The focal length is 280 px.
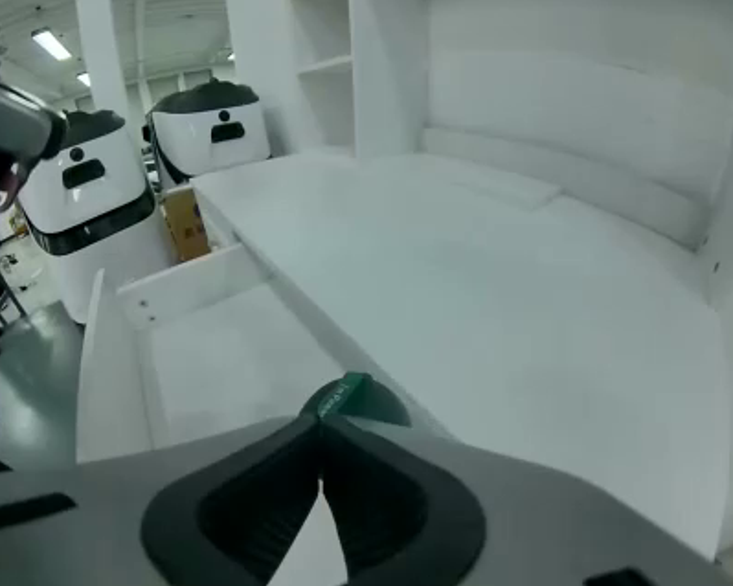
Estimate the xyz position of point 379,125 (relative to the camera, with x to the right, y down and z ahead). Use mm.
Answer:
(42, -409, 617)

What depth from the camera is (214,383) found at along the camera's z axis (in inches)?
11.84

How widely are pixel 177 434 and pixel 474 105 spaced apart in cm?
84.7

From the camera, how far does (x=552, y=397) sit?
0.542 feet

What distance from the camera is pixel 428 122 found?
27.54 inches

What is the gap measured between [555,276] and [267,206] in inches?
15.97

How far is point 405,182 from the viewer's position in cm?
50.5

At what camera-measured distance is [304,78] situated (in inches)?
25.79

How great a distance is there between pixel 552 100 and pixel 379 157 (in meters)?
0.416

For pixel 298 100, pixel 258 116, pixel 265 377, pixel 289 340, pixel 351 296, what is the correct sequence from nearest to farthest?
pixel 351 296, pixel 265 377, pixel 289 340, pixel 298 100, pixel 258 116

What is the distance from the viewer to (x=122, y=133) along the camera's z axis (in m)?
0.747

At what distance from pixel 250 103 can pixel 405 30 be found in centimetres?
90.8

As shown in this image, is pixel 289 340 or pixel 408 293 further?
pixel 289 340

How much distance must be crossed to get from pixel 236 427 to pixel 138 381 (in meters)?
0.152

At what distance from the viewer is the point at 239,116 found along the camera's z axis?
3.471ft

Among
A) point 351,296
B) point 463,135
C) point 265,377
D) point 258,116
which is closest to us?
point 351,296

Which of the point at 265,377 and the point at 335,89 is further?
the point at 335,89

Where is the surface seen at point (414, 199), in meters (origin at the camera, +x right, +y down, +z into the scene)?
(0.079, -0.150, 0.434)

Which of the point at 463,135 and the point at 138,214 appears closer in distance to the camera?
the point at 463,135

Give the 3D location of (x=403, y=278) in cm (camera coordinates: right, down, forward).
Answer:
(3.5, -1.4, 26.4)

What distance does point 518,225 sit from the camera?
0.373 metres

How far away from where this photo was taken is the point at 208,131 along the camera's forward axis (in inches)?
38.58

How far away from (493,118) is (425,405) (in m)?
0.678
